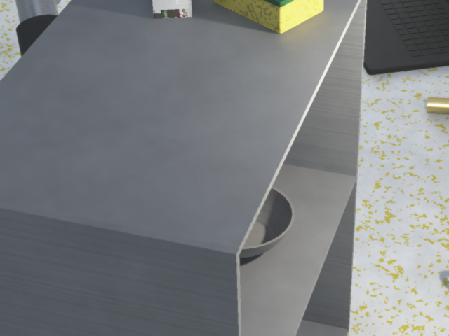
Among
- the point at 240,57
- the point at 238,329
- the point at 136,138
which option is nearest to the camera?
the point at 238,329

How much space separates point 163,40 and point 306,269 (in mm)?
293

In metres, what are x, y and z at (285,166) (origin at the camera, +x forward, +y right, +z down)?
(1.365, 0.073, -0.002)

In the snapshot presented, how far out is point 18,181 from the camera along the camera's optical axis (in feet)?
3.093

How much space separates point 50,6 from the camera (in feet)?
5.188

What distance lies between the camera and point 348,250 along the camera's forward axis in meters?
1.417

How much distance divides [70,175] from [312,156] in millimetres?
463

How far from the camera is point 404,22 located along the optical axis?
2.109 m

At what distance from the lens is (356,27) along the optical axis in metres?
1.228

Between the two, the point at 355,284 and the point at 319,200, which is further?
the point at 355,284

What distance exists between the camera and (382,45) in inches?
80.63

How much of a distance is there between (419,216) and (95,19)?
71.1cm

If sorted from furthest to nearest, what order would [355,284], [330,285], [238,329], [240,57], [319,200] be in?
[355,284] → [330,285] → [319,200] → [240,57] → [238,329]

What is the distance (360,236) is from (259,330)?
1.751 ft

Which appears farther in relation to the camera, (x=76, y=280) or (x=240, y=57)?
(x=240, y=57)

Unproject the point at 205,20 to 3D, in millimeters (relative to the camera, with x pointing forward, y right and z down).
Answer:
(1144, -19, -147)

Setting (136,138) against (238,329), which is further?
(136,138)

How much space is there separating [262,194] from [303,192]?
409 millimetres

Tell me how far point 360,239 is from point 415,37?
0.555 metres

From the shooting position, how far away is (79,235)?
905mm

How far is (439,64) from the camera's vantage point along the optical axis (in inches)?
78.85

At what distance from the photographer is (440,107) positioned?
187.8 centimetres

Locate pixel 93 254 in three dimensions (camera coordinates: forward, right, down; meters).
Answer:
(0.913, -0.104, 0.069)
